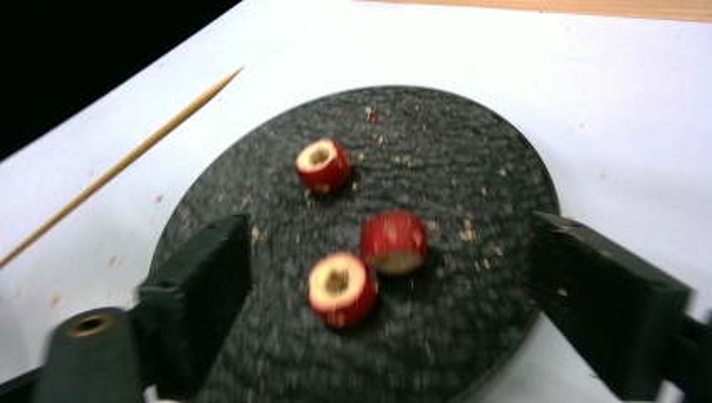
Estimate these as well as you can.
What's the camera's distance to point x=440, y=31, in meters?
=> Roughly 0.308 m from the viewpoint.
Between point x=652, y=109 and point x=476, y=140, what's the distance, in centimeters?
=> Around 9.8 cm.
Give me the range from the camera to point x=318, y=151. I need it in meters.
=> Roughly 0.213 m.
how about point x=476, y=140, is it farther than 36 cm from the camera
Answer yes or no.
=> no
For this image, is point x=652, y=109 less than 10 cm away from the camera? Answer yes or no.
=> no
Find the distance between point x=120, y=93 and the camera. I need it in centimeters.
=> It's about 43.2 cm away.
